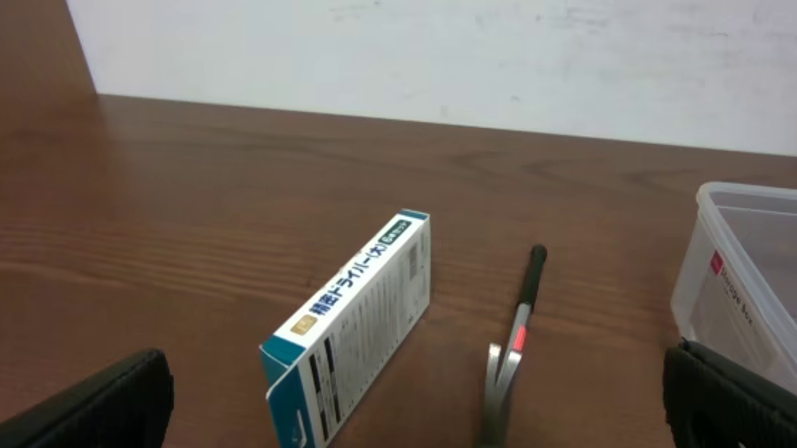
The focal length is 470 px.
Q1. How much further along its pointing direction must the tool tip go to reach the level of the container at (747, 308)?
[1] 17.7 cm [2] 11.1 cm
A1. 2

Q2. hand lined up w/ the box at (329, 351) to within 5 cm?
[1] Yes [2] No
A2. 2

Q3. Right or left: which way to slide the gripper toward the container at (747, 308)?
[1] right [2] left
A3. 1

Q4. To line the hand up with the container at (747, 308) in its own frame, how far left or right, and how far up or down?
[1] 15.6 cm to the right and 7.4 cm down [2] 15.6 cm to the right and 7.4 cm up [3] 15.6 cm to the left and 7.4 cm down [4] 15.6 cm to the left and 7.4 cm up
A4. 1

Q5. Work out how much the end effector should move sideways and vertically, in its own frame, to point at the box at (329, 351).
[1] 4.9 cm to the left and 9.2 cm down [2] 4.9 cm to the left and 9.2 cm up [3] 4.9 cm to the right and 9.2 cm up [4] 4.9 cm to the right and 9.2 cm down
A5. 1

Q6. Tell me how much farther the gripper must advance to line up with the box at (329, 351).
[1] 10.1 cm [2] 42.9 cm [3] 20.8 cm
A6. 1

